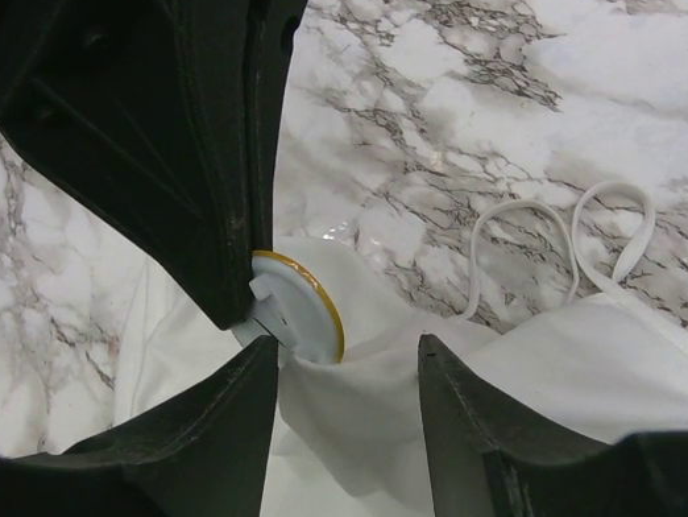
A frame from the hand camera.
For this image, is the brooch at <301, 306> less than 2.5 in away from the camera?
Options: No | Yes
No

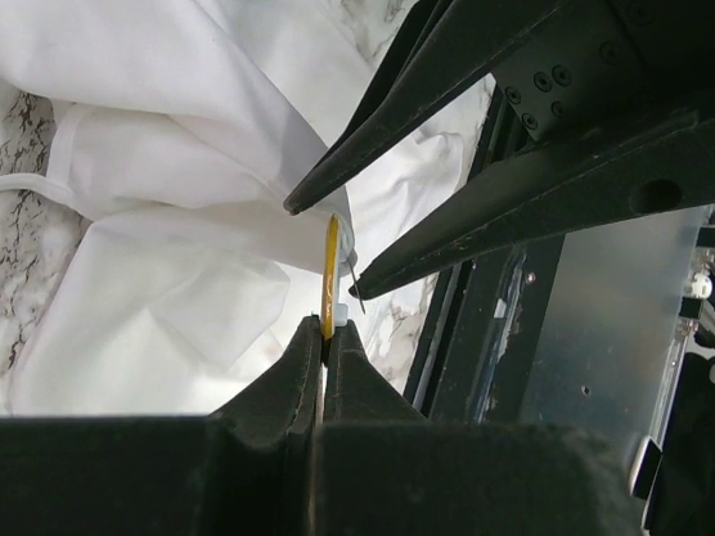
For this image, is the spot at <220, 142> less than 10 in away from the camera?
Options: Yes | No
Yes

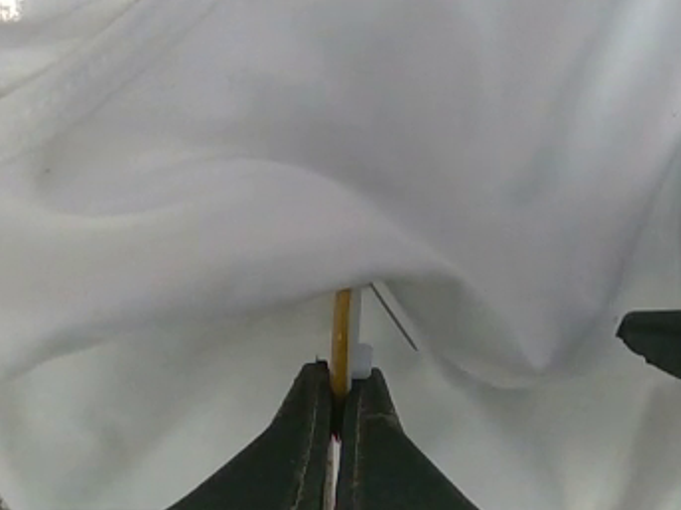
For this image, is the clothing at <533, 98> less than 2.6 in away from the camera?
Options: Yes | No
No

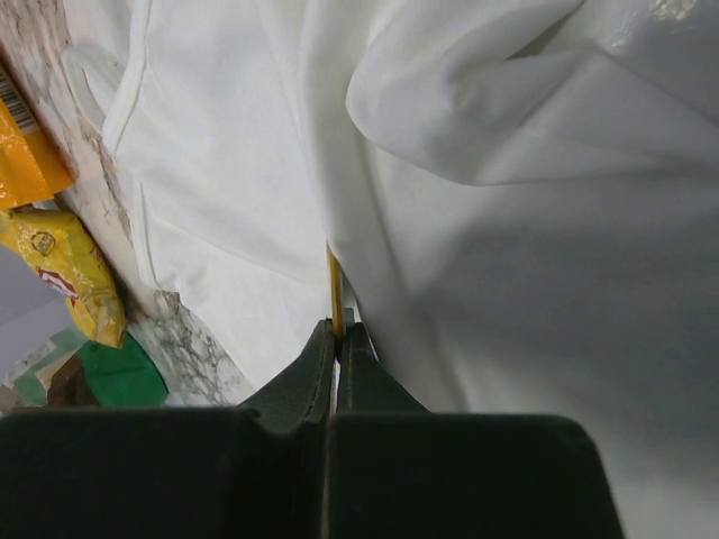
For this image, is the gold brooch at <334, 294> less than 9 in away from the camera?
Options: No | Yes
Yes

